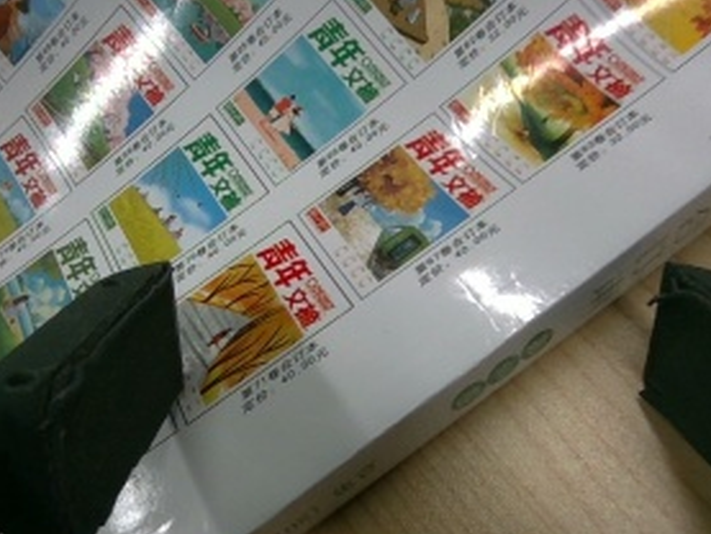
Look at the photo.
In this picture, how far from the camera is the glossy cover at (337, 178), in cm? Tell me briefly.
The camera is 10.4 centimeters from the glossy cover at (337, 178).
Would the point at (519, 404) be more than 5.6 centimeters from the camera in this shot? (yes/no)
yes
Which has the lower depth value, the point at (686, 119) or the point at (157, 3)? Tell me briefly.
The point at (686, 119), I think.
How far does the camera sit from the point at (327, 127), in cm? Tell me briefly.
Maybe 11.5 centimeters.
